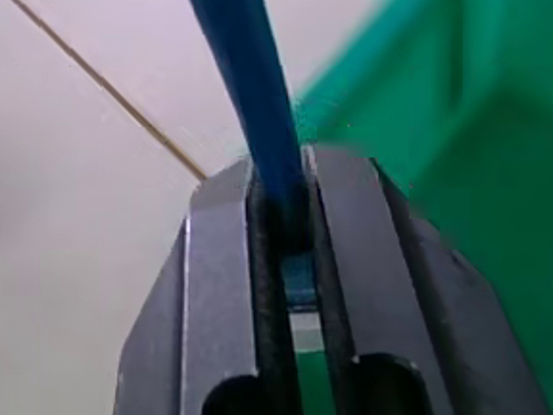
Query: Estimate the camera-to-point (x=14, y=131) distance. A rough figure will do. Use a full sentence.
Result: Seen from the camera, point (x=14, y=131) lies at a depth of 33 centimeters.
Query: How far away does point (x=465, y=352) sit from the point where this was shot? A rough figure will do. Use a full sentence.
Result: Seen from the camera, point (x=465, y=352) lies at a depth of 7 centimeters.
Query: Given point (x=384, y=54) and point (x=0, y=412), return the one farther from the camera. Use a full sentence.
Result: Of point (x=384, y=54) and point (x=0, y=412), the one with the larger depth is point (x=0, y=412).
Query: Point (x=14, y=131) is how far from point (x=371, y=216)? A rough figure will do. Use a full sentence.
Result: The direct distance between point (x=371, y=216) and point (x=14, y=131) works out to 29 centimeters.
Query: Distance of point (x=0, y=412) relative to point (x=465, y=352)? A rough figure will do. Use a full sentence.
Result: Point (x=465, y=352) and point (x=0, y=412) are 23 centimeters apart.
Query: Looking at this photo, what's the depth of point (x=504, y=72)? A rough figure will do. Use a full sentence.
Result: Relative to the camera, point (x=504, y=72) sits at a depth of 27 centimeters.
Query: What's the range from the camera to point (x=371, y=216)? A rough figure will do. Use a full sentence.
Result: The depth of point (x=371, y=216) is 8 centimeters.
